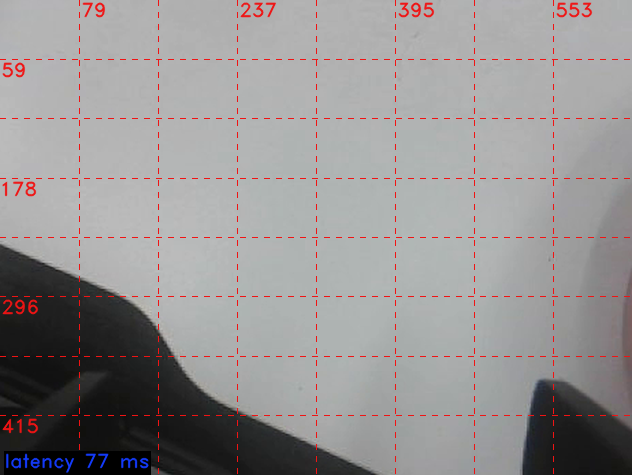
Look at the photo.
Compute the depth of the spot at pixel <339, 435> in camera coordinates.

About 11.6 in

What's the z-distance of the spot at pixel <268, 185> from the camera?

About 12.2 in

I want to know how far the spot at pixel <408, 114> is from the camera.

About 12.1 in

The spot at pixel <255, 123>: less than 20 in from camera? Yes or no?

Yes

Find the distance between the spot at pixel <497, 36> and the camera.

About 12.0 in

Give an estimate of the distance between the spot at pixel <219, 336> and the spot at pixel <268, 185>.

About 2.8 in

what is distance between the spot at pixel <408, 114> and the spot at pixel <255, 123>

About 2.7 in

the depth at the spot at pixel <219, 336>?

About 11.9 in

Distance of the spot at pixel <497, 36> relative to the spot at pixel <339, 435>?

About 7.4 in

